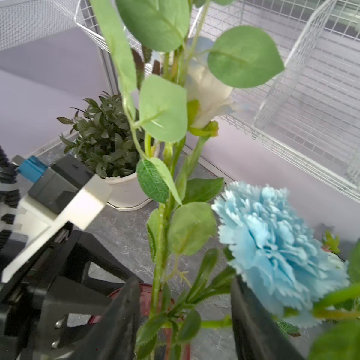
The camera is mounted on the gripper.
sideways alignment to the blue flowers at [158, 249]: left: 2.0 cm
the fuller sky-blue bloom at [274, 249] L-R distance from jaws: right: 3.8 cm
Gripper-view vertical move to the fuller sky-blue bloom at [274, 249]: up
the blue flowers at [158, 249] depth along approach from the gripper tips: 5.8 cm
